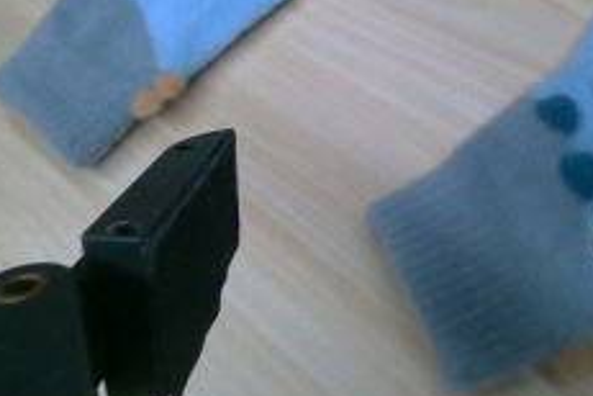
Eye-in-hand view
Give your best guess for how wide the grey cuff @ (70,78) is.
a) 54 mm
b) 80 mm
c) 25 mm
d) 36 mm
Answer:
a
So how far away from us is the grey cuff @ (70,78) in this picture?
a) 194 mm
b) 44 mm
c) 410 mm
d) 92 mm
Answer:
a
